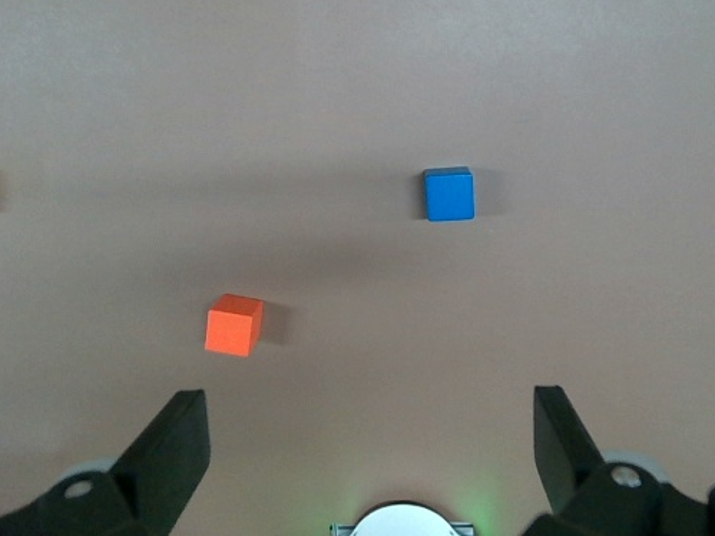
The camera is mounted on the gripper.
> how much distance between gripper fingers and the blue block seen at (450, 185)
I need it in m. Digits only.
0.424
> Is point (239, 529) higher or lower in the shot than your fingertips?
lower
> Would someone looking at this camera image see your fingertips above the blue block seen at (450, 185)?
no
